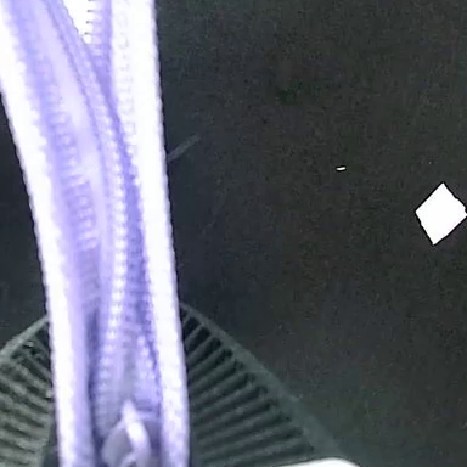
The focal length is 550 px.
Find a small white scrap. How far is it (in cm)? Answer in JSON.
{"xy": [442, 212], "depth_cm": 27.5}
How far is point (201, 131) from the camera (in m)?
0.268
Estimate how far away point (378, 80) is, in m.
0.271
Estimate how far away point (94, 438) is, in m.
0.100
